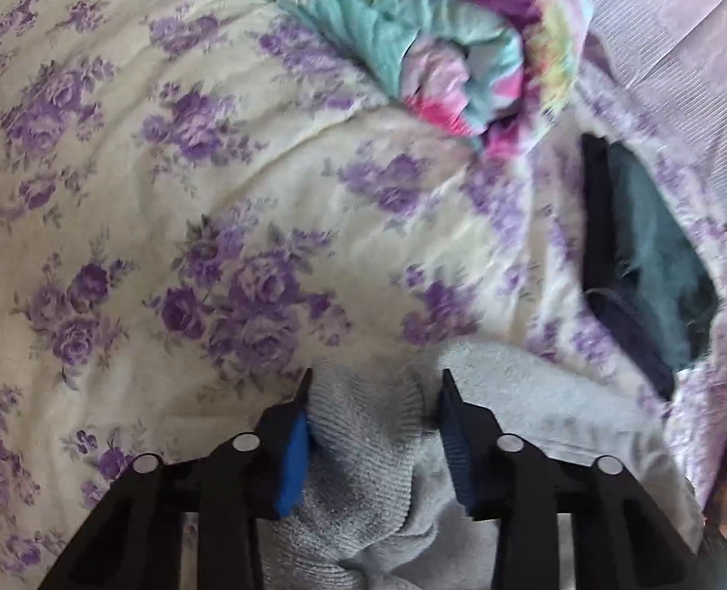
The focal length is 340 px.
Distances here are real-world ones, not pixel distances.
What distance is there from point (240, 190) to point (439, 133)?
0.13 m

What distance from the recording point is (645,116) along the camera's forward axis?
35.1 cm

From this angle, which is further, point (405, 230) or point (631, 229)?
point (631, 229)

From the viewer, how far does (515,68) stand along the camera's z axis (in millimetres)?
145

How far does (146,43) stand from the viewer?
0.12 m

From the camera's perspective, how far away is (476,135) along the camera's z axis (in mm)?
193

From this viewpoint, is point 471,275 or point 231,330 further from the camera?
point 471,275

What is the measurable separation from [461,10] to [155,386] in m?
0.23

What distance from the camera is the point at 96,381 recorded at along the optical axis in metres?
0.10

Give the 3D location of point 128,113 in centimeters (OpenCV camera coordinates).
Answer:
(-11.4, -8.6, 11.8)

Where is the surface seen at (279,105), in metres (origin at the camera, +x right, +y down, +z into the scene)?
(-0.044, -0.097, 0.153)

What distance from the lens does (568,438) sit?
0.661 feet

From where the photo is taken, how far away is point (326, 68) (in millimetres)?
170

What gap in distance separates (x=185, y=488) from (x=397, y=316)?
0.11 meters

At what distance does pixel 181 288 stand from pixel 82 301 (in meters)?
0.04

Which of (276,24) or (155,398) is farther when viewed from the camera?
(276,24)

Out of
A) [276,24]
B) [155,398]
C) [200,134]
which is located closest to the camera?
[155,398]

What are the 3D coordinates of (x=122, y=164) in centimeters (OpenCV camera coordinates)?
(-10.7, -5.7, 11.5)

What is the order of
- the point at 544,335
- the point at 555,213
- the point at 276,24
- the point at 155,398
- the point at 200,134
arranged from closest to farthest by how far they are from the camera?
the point at 155,398 → the point at 200,134 → the point at 276,24 → the point at 544,335 → the point at 555,213

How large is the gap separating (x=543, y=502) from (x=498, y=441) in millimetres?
23

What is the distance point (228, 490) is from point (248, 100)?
0.547 ft

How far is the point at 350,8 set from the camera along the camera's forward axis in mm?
153

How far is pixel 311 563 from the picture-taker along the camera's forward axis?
3.50 inches
